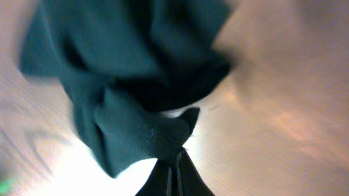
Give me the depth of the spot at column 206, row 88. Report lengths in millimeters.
About 235 mm from the camera.
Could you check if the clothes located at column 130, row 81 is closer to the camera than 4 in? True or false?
false
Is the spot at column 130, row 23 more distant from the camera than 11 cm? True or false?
true
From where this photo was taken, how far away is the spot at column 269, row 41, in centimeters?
Maybe 21.9 cm.
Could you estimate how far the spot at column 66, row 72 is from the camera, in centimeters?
Around 25.8 cm.
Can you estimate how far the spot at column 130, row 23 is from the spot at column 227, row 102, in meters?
Around 0.164 m, point to point.
